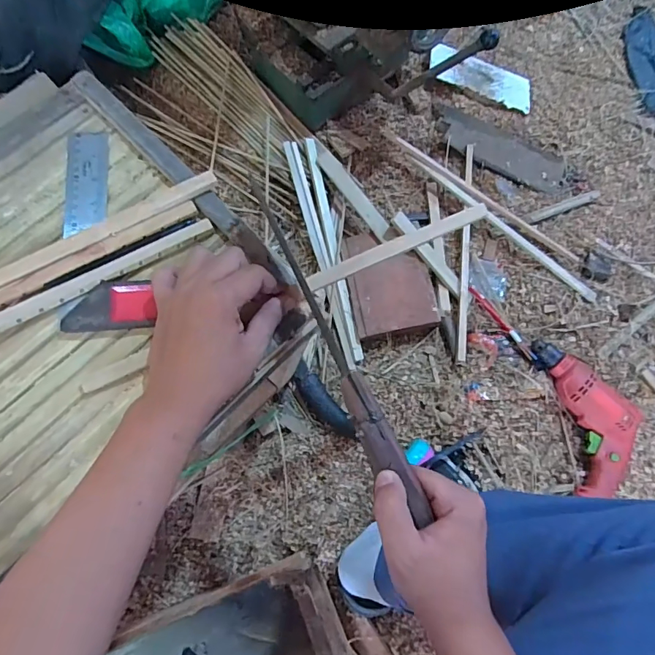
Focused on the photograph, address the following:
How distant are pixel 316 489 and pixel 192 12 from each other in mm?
880

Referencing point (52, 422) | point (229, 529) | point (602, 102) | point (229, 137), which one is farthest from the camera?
point (602, 102)

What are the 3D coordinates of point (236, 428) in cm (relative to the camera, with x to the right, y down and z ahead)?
(-13.6, 15.1, 68.1)

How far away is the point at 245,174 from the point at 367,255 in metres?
0.495

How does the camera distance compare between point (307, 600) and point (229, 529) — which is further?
point (229, 529)

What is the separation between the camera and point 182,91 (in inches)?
33.21

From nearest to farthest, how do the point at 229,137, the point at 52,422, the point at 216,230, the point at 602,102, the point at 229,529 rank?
the point at 52,422
the point at 216,230
the point at 229,529
the point at 229,137
the point at 602,102

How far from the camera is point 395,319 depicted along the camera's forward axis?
753 mm

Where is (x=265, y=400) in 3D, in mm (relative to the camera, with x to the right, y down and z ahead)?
(-94, 111, 696)

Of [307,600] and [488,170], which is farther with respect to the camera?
[488,170]

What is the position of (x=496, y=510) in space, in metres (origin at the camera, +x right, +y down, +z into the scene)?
(0.184, 0.200, 0.498)

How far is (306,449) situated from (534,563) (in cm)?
37.0

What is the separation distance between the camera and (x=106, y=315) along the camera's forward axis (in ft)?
1.283

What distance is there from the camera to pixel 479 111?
0.889 metres

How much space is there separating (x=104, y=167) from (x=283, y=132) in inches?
17.22

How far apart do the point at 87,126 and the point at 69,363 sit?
0.235 meters

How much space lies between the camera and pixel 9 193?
1.380ft

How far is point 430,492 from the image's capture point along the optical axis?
0.325m

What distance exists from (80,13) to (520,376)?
0.959 meters

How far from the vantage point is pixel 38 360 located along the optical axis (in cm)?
38.3

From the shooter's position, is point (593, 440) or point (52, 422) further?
point (593, 440)

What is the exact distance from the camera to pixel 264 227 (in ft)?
2.697

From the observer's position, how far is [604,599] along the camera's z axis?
0.364 meters
